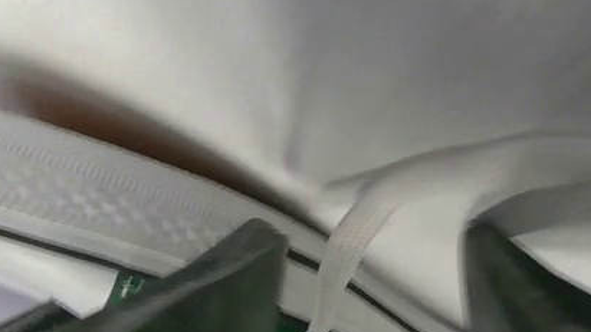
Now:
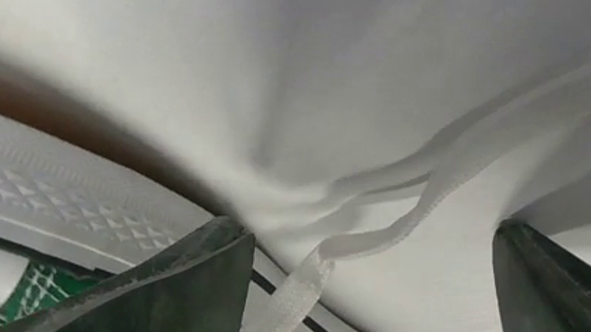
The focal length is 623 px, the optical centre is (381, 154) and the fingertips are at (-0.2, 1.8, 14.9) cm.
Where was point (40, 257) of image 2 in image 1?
[128, 271]
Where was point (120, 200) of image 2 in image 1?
[197, 212]
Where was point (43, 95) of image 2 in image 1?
[120, 114]
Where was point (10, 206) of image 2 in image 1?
[96, 222]
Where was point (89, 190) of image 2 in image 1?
[168, 203]
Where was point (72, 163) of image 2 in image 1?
[151, 178]
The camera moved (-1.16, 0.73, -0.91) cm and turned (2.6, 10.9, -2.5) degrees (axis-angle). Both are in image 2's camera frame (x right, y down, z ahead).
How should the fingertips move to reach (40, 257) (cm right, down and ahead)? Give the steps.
In image 1: (128, 271)
Lens distortion: small
With the camera's turn undone = (128, 271) rotated by (-2.6, -10.9, 2.5) degrees = (-33, 299)
Shift in x = -33 - 40 = -73 px
Pixels from centre = -33 - 381 = -414 px
Depth = (focal length * move right - pixels from centre * move ahead) / shift = (623 * (-1.16) - (-414) * (-0.91)) / (-73) = (-722.68 - 376.74) / (-73) = -1099.42 / (-73) = 15.1 cm
Right of the camera = (x - centre x) * depth / focal length = (40 - 381) * 15.1 / 623 = -8.3 cm
Down from the camera = (y - centre y) * depth / focal length = (257 - 154) * 15.1 / 623 = 2.5 cm
Offset = (right, down, depth) - fingertips = (-8.3, 2.5, 15.1) - (-0.2, 1.8, 14.9) = (-8.1, 0.7, 0.2) cm
Between the fingers? no
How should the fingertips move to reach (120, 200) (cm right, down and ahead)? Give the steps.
In image 1: (197, 212)
Lens distortion: small
With the camera's turn undone = (197, 212) rotated by (-2.6, -10.9, 2.5) degrees = (54, 235)
Shift in x = 54 - 120 = -66 px
Pixels from centre = 54 - 381 = -327 px
Depth = (focal length * move right - pixels from centre * move ahead) / shift = (623 * (-1.16) - (-327) * (-0.91)) / (-66) = (-722.68 - 297.57) / (-66) = -1020.25 / (-66) = 15.5 cm
Right of the camera = (x - centre x) * depth / focal length = (120 - 381) * 15.5 / 623 = -6.5 cm
Down from the camera = (y - centre y) * depth / focal length = (200 - 154) * 15.5 / 623 = 1.1 cm
Offset = (right, down, depth) - fingertips = (-6.5, 1.1, 15.5) - (-0.2, 1.8, 14.9) = (-6.3, -0.7, 0.6) cm
Between the fingers? no
